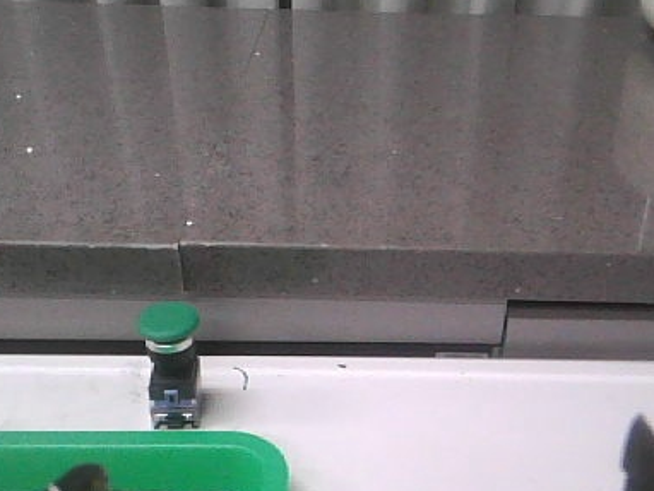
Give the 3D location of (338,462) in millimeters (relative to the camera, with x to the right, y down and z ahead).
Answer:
(7, 135, 517)

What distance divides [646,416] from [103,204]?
1.336 ft

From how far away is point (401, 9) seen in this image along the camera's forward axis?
1173mm

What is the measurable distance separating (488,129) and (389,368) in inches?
10.87

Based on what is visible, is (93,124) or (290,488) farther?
(93,124)

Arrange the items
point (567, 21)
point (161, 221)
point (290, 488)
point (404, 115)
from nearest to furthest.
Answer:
point (290, 488)
point (161, 221)
point (404, 115)
point (567, 21)

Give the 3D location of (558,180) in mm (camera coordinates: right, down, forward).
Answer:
(184, -52, 668)

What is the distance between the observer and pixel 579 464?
517 mm

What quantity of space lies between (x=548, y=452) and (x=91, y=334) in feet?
1.083

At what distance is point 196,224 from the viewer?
1.953ft

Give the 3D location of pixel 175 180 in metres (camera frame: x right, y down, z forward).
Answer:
(-0.117, -0.050, 0.660)

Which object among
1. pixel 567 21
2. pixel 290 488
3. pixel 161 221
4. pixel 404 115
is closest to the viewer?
pixel 290 488

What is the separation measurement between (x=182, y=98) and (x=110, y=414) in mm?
362

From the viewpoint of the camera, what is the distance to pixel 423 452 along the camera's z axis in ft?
1.722

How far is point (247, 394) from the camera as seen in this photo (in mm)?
576

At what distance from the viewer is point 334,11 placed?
3.899 ft

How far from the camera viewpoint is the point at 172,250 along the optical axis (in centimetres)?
57.0

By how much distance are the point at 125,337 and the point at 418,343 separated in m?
0.214

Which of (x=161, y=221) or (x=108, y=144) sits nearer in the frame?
(x=161, y=221)

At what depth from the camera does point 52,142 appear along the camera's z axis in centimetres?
71.4

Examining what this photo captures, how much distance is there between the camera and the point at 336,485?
1.644 feet

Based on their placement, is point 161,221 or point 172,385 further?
point 161,221

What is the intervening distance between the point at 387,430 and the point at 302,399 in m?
0.064
